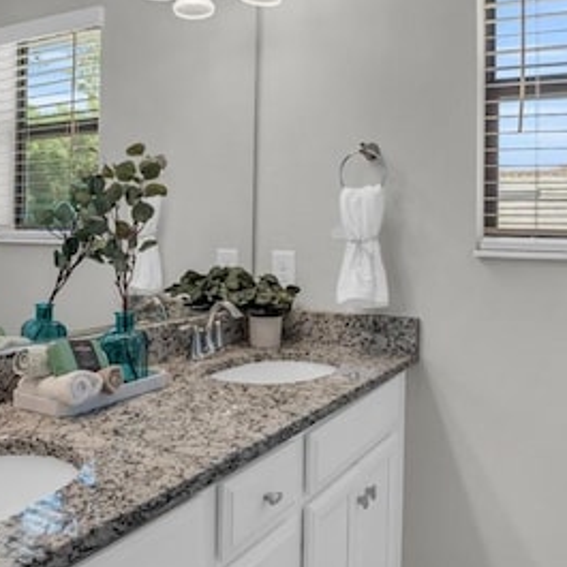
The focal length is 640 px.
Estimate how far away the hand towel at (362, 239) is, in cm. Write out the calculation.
Endpoints: (363, 186), (362, 309)
Actual size ≈ 39.1 cm
Size in pixels = √((363 − 362)² + (309 − 186)²) = 123 px
Depth = focal length × actual size / size in pixels = 640 × 39.1 / 123 = 203.4 cm
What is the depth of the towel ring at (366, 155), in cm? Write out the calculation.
Endpoints: (338, 166), (385, 166)
Actual size ≈ 15.8 cm
Size in pixels = 385 − 338 = 47 px
Depth = focal length × actual size / size in pixels = 640 × 15.8 / 47 = 215.1 cm
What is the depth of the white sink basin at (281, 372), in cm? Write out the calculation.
Endpoints: (214, 372), (335, 372)
Actual size ≈ 36.6 cm
Size in pixels = 335 − 214 = 121 px
Depth = focal length × actual size / size in pixels = 640 × 36.6 / 121 = 193.6 cm
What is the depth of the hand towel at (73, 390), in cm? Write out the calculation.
Endpoints: (37, 393), (102, 379)
Actual size ≈ 13.6 cm
Size in pixels = √((102 − 37)² + (393 − 379)²) = 66 px
Depth = focal length × actual size / size in pixels = 640 × 13.6 / 66 = 131.9 cm
